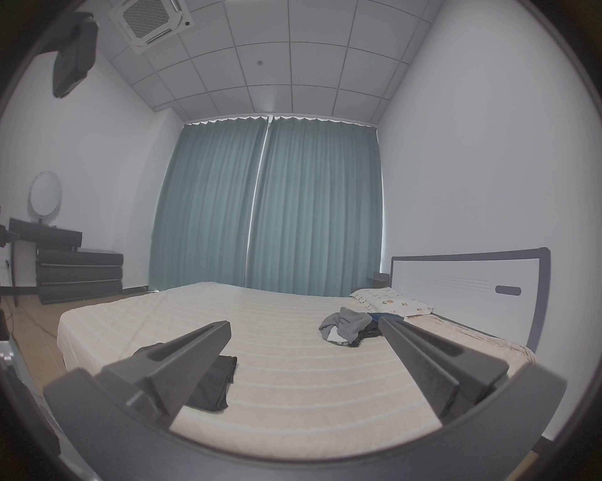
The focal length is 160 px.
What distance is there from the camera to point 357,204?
6.642ft

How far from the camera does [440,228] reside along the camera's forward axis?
971mm

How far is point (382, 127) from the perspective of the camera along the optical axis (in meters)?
1.929

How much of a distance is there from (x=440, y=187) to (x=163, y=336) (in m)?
1.844

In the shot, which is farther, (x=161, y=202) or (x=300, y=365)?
(x=161, y=202)

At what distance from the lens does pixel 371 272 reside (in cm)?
196.2

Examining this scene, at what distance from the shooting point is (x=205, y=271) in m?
1.952

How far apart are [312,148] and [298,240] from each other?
1.308m

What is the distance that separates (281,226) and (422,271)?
1.565 m

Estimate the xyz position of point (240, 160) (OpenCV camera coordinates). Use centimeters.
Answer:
(-84.9, -114.1, 208.7)

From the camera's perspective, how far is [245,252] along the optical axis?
197.1 cm

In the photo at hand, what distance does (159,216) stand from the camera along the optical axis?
6.636ft

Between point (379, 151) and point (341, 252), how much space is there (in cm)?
162.0

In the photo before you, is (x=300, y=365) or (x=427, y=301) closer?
(x=300, y=365)

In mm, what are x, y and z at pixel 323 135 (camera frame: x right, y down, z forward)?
(335, -1541, 2123)

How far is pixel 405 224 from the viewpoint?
4.817 feet

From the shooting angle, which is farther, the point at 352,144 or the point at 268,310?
the point at 352,144

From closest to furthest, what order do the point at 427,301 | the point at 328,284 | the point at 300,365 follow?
1. the point at 300,365
2. the point at 427,301
3. the point at 328,284

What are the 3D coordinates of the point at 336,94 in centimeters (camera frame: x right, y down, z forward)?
(48.6, -193.9, 167.9)

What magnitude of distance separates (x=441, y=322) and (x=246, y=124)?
3.259 metres

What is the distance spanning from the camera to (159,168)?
1.906 metres

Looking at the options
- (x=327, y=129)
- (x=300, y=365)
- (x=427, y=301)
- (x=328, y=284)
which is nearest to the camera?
(x=300, y=365)

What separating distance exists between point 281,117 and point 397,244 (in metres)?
2.441
